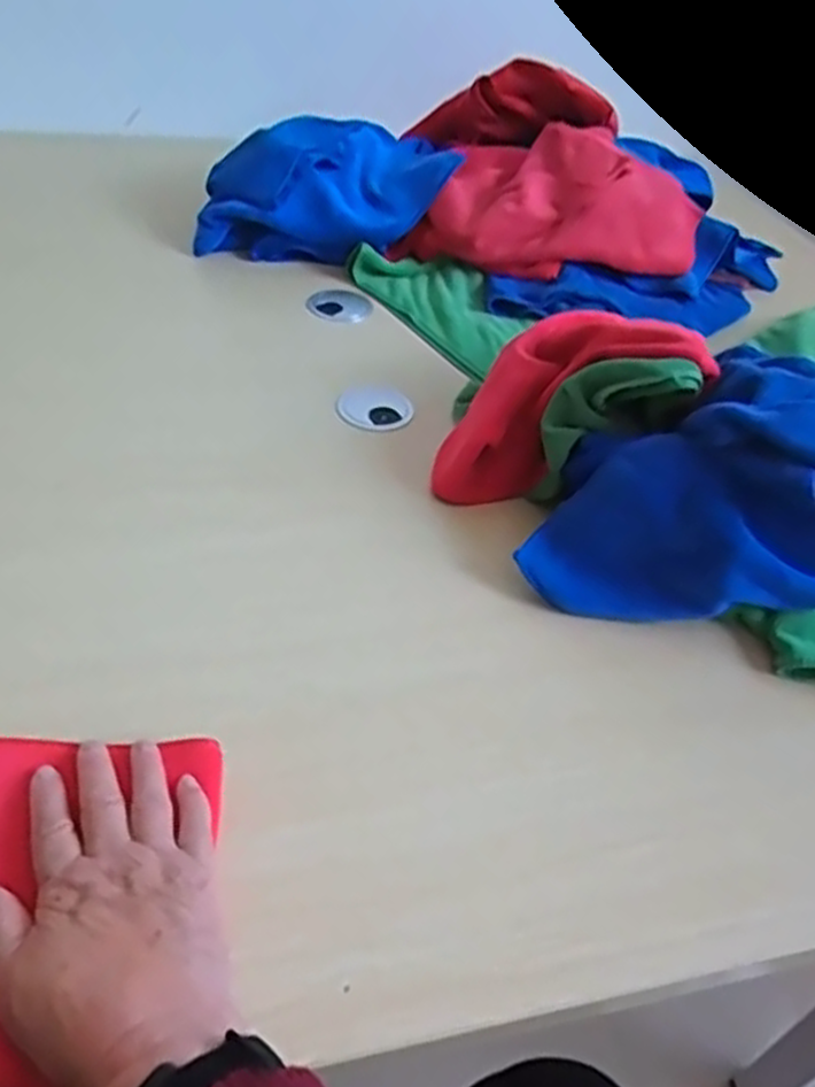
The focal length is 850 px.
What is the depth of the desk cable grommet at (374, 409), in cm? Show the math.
Edges: (335, 409), (414, 409)
Physical size ≈ 7.0 cm
Size in pixels = 414 - 335 = 79 px
Distance = focal length · physical size / size in pixels = 850 · 7.0 / 79 = 75.3 cm
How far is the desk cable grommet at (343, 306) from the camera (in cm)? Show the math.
Edges: (306, 301), (372, 309)
Physical size ≈ 7.1 cm
Size in pixels = √((372 - 306)² + (309 - 301)²) = 66 px
Distance = focal length · physical size / size in pixels = 850 · 7.1 / 66 = 91.4 cm
